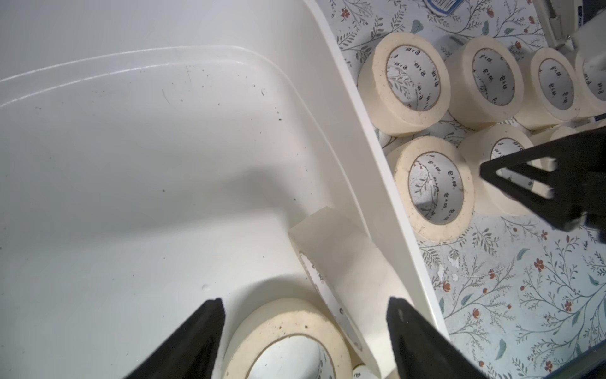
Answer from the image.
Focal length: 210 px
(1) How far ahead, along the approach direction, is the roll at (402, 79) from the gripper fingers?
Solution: roughly 26.7 cm
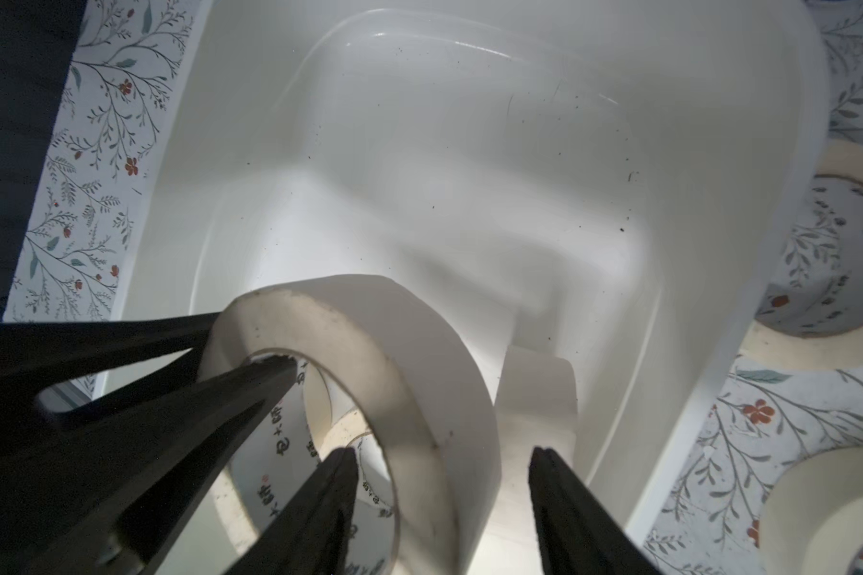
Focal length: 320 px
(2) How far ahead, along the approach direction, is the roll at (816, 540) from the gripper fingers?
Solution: roughly 4.7 cm
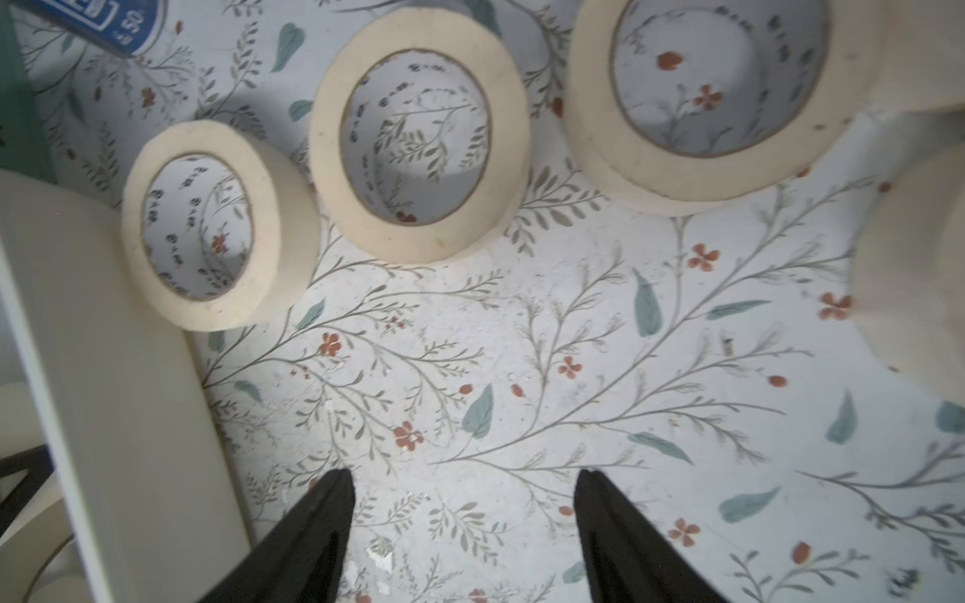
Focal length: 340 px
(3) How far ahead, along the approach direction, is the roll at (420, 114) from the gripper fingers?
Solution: roughly 16.9 cm
